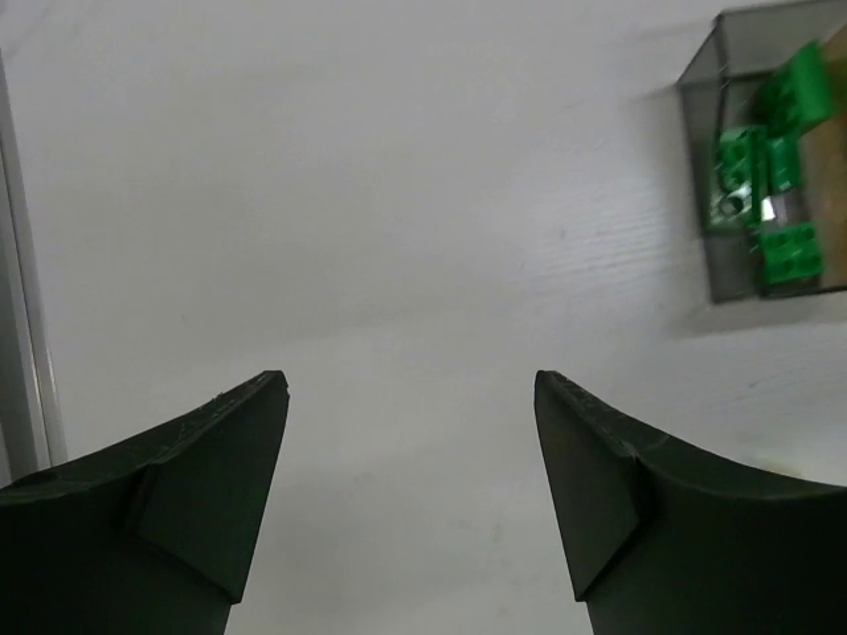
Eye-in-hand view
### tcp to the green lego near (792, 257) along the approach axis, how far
Approx. 14.2 cm.

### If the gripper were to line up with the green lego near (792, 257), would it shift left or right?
Right.

